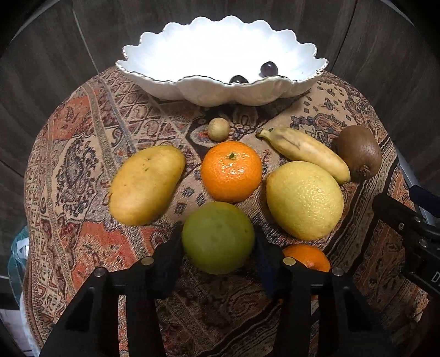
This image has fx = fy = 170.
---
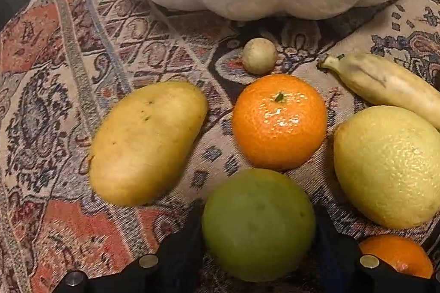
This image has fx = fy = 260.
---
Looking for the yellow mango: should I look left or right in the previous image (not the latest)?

Left

